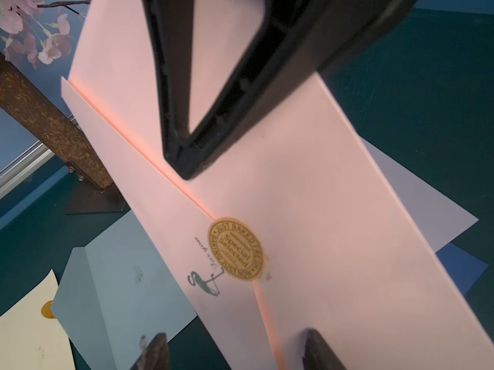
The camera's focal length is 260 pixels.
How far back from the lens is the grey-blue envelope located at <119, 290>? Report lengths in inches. 14 in
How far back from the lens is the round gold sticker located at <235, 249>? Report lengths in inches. 4 in
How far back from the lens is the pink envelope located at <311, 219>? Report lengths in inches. 3 in
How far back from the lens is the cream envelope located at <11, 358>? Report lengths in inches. 14 in
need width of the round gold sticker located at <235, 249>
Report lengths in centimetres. 3 cm
